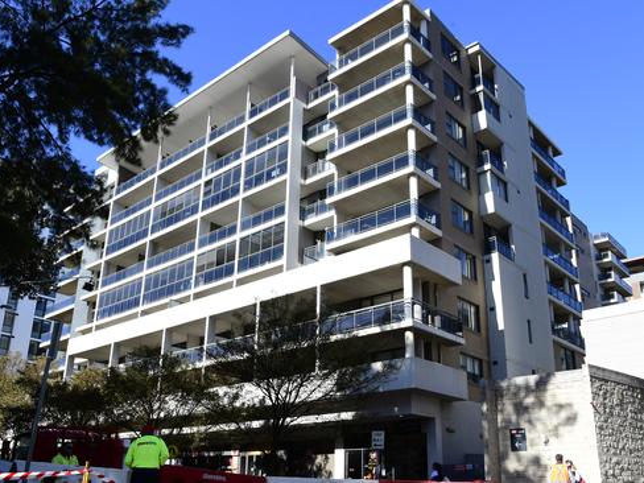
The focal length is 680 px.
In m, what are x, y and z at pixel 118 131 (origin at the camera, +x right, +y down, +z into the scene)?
(-4.17, -2.26, 13.86)

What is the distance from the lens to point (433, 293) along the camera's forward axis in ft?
112

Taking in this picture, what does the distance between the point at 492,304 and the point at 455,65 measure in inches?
623

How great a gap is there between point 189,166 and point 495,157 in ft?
75.9

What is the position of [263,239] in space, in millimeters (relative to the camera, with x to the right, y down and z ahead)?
(-3531, -121, 40750)

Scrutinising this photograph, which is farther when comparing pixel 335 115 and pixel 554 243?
pixel 554 243

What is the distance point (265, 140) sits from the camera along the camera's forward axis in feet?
144

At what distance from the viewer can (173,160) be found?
52.6 meters

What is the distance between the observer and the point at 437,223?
117 ft

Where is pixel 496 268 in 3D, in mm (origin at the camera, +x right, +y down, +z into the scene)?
(9884, 1527, 38249)

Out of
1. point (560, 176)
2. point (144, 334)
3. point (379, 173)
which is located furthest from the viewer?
point (560, 176)

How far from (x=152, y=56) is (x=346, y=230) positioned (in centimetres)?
2290

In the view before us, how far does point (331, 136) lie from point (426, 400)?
1782 cm

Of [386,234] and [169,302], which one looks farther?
[169,302]

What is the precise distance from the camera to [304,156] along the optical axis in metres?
42.2

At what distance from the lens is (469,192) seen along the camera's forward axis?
3981 centimetres

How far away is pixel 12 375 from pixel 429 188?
31754 mm

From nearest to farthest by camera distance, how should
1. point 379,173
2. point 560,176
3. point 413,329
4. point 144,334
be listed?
point 413,329
point 379,173
point 144,334
point 560,176

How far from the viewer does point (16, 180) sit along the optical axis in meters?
14.3

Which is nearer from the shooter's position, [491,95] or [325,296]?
[325,296]

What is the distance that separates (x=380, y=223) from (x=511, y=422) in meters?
12.4

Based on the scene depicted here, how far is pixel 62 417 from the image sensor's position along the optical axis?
122ft

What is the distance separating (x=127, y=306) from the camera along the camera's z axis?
163 ft
